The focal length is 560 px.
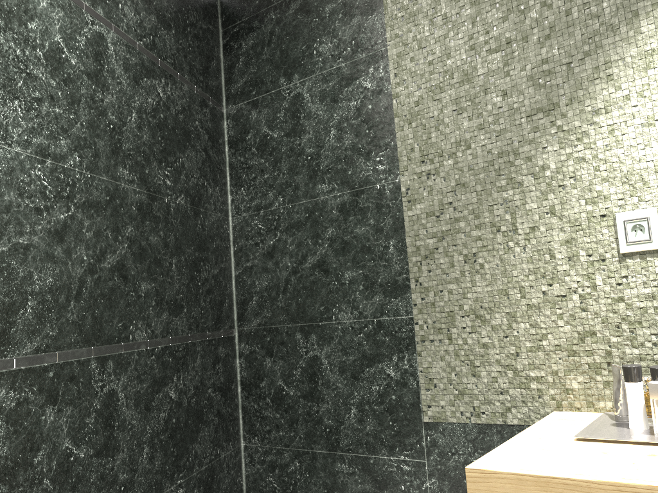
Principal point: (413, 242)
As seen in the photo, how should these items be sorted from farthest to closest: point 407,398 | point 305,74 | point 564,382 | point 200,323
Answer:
point 305,74 → point 200,323 → point 407,398 → point 564,382

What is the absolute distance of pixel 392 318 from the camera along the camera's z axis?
2.25m

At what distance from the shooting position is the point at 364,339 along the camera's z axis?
2.33 metres

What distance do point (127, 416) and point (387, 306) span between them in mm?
990

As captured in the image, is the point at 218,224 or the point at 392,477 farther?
the point at 218,224

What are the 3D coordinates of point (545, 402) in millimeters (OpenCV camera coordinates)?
(447, 539, 1893)

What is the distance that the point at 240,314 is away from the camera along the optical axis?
9.00 ft

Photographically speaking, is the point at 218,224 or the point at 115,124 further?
the point at 218,224

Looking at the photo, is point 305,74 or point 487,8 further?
point 305,74

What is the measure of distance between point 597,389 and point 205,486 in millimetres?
1632

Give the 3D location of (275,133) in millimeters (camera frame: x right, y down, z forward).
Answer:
(-653, -518, 2663)

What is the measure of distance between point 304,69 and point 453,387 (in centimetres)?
156

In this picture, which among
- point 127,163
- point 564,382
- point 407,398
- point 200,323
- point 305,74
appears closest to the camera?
point 564,382

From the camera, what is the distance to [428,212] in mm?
2182

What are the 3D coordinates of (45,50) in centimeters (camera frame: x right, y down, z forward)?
(-108, -57, 165)

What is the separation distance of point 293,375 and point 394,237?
0.82 m

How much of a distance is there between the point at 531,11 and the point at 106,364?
185cm

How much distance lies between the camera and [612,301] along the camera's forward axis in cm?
179

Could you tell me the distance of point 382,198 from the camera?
7.56 ft

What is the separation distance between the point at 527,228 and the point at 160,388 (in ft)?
4.77

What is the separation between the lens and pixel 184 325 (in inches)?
89.7

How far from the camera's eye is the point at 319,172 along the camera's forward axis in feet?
8.20

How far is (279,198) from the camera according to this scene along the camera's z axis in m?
2.63
